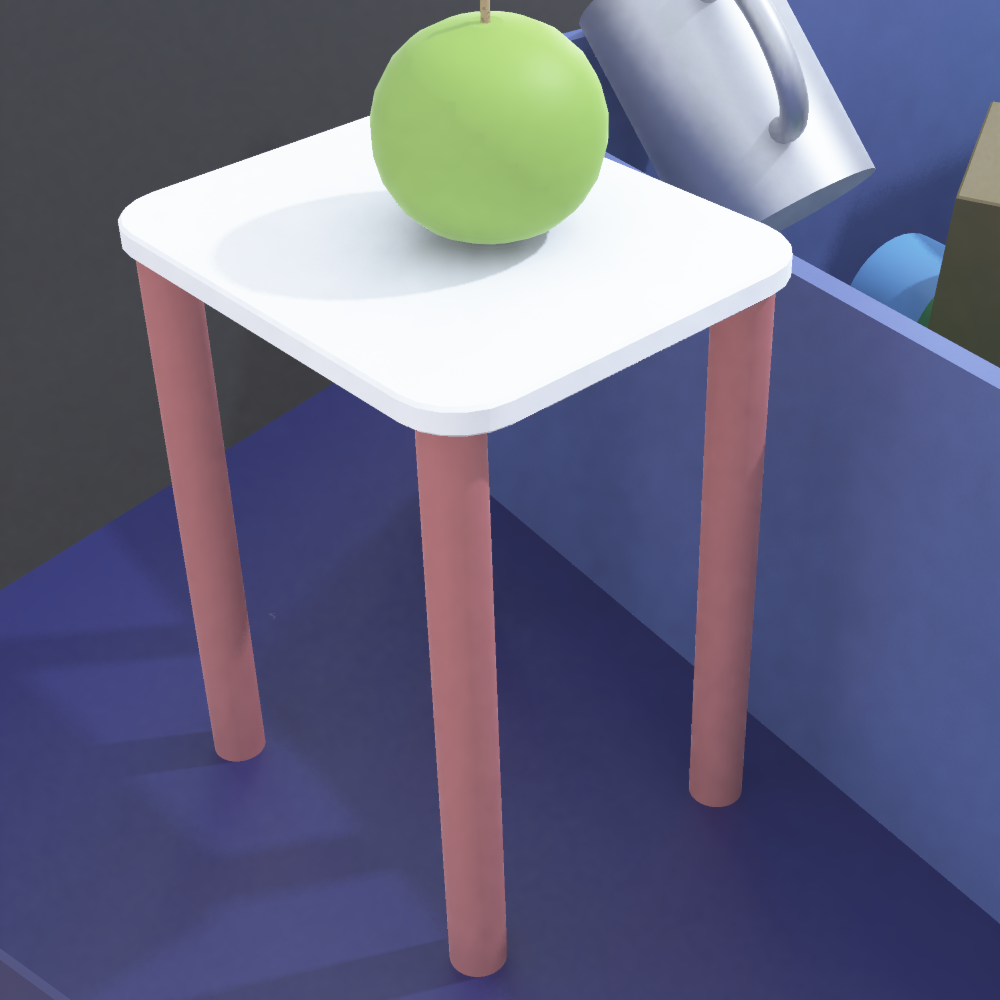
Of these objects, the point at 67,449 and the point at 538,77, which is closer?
the point at 538,77

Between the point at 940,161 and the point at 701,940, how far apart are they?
0.431 meters

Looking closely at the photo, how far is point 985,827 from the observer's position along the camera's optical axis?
20.18 inches

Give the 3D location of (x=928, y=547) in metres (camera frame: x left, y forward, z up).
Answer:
(-0.120, 0.492, -0.013)

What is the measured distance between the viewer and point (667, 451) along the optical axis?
0.590m

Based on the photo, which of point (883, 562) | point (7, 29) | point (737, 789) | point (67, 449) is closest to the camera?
point (883, 562)

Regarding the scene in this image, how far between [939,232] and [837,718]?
1.156 ft

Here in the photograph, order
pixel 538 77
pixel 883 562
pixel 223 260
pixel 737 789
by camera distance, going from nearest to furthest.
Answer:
1. pixel 538 77
2. pixel 223 260
3. pixel 883 562
4. pixel 737 789

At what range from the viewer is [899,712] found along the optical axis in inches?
20.83

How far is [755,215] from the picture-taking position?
62.0 cm

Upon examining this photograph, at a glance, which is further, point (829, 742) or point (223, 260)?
point (829, 742)

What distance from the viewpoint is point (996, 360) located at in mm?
648

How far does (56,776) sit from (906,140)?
1.518 feet

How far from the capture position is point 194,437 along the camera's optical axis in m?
0.516

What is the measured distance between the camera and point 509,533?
2.270ft

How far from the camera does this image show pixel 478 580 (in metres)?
0.431

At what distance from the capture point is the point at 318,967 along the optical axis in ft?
1.693

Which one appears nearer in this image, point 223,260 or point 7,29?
point 223,260

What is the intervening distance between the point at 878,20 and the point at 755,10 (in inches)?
7.24

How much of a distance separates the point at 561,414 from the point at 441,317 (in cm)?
21.3

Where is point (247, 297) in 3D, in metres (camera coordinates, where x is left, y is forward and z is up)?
(0.064, 0.444, 0.051)

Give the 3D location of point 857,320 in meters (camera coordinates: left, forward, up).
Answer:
(-0.098, 0.484, 0.049)

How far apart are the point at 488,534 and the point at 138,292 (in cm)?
53.9
